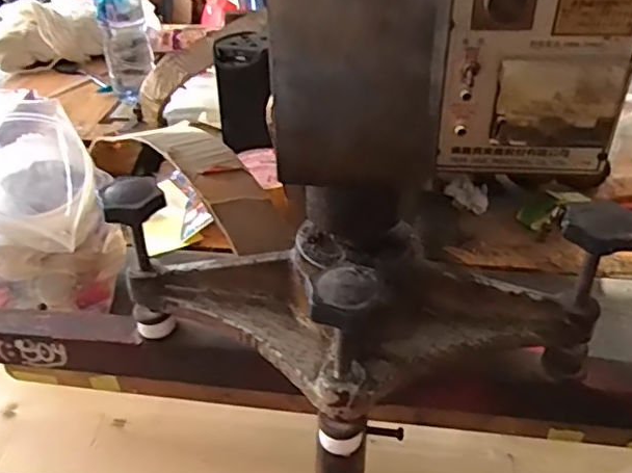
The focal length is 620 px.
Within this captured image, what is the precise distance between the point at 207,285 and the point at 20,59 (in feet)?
2.897

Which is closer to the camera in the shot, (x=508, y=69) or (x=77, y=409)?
(x=77, y=409)

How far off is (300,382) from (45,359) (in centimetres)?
19.0

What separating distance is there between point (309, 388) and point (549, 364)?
5.60 inches

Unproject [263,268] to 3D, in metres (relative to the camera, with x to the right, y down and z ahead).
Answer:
(-0.029, 0.017, 0.336)

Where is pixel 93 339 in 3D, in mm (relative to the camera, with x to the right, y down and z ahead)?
(-138, 64, 380)

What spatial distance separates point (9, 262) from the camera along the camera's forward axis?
0.462 metres

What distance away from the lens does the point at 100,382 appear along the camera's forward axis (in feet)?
1.370

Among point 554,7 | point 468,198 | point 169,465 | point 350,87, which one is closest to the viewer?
point 350,87

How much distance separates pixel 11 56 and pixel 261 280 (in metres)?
0.900

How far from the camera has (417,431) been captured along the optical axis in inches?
16.28

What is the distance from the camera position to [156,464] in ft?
1.393

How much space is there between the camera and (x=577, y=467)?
40.0 centimetres

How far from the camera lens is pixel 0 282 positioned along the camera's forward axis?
470 millimetres

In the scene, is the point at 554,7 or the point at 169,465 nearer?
the point at 169,465

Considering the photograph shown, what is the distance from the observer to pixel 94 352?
1.268ft

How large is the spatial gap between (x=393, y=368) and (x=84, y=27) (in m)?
0.945

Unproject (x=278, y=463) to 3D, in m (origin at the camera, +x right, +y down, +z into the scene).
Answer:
(-0.026, 0.152, 0.416)

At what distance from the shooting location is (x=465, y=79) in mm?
519

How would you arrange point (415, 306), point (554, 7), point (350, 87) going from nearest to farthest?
point (350, 87), point (415, 306), point (554, 7)

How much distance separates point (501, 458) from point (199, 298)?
0.222 metres

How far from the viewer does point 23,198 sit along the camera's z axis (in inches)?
19.24

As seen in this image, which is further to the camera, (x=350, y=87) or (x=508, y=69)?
(x=508, y=69)
